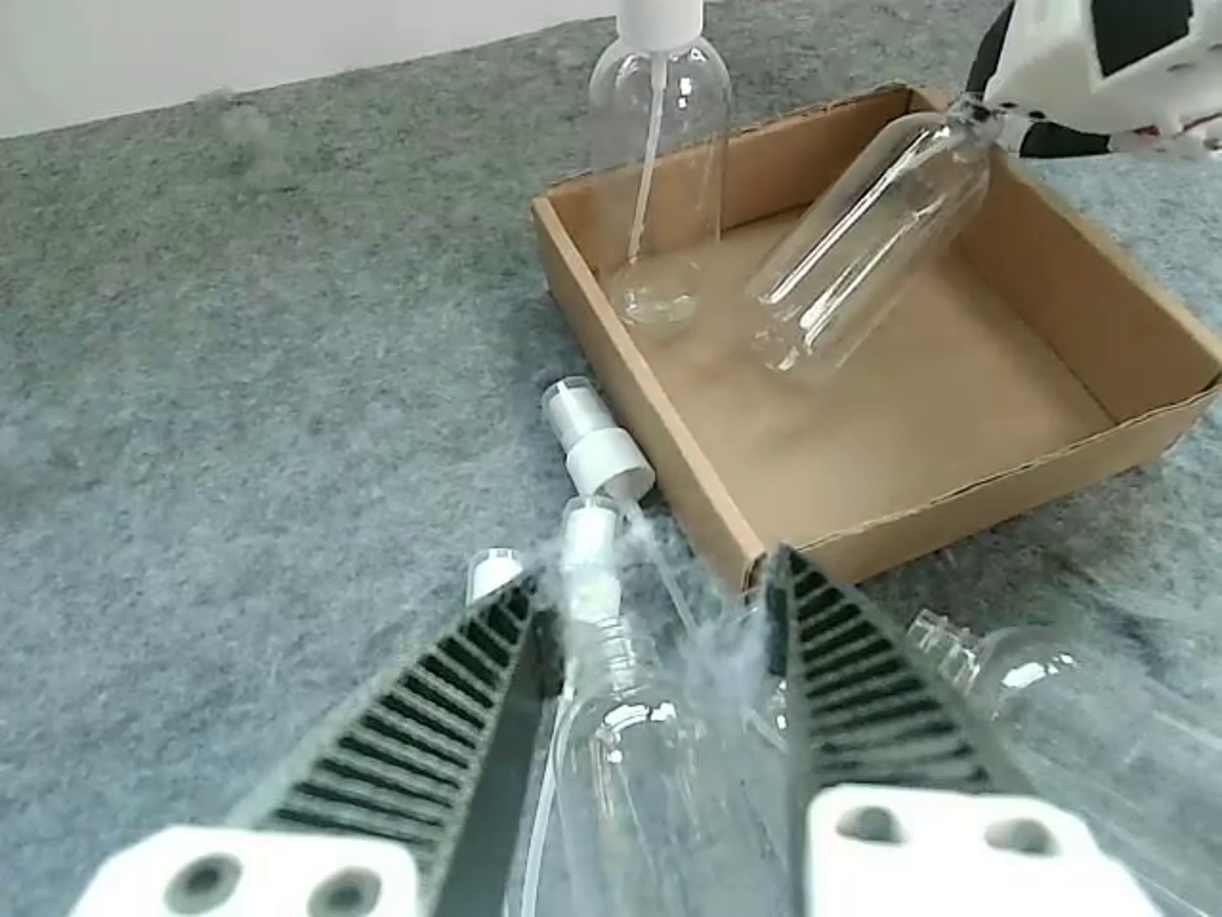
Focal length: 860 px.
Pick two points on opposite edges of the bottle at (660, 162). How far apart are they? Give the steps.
True span ≈ 4.0 cm
Opposite edges: (592, 162), (724, 162)
Span in pixels = 724 − 592 = 132 px
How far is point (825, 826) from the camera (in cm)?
7.6
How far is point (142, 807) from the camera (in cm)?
21.7
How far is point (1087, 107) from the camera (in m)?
0.248
